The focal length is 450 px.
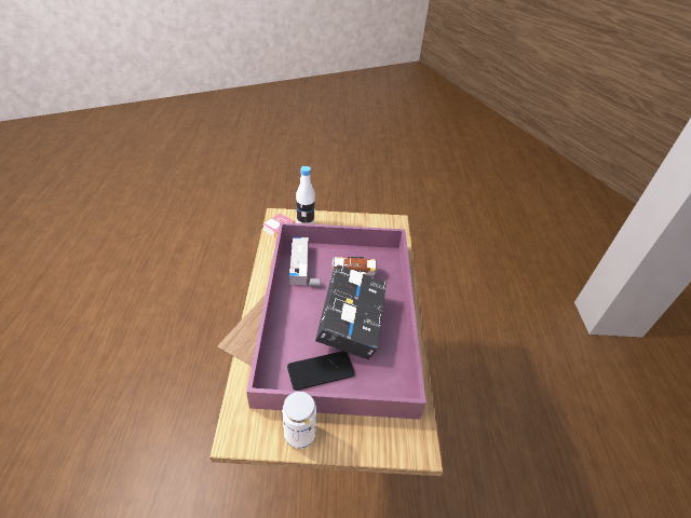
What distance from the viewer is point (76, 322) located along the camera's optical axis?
2179 mm

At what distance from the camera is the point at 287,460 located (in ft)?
3.19

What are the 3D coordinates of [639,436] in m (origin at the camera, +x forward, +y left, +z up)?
(1.961, -1.232, -0.746)

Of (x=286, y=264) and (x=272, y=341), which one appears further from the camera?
(x=286, y=264)

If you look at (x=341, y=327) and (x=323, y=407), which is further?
(x=341, y=327)

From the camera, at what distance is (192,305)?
2303 millimetres

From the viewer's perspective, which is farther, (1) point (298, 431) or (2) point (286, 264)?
(2) point (286, 264)

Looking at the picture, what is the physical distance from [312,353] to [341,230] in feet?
1.43

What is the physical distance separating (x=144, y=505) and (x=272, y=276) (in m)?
1.07

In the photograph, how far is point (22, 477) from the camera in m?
1.65

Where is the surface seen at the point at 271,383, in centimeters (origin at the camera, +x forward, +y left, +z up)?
(109.7, 18.2, -30.5)

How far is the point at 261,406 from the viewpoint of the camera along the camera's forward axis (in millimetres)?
1041

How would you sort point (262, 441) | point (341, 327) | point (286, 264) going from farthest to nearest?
point (286, 264) > point (341, 327) > point (262, 441)

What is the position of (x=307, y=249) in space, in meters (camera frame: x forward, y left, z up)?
(1.394, 0.120, 0.028)

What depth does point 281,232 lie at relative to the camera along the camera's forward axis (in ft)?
4.60

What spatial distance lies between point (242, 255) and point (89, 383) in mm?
1021

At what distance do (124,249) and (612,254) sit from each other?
2566mm

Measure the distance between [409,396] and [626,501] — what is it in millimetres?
1269

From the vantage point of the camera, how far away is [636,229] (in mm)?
2029

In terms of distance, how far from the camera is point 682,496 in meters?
1.79

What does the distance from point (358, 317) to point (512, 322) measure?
1.47 m

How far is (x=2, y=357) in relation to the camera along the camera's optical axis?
6.587 feet

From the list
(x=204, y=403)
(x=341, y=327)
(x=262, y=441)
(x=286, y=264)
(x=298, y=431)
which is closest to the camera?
(x=298, y=431)
